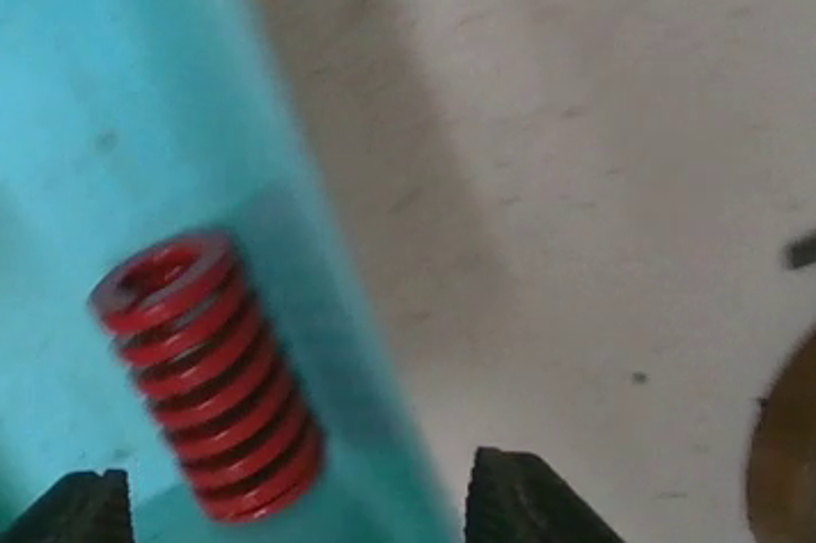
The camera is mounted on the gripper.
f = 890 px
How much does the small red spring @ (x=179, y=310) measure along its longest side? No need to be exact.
around 6 cm
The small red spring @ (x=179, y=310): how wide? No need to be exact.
roughly 3 cm
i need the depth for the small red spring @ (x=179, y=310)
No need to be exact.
About 16 cm.
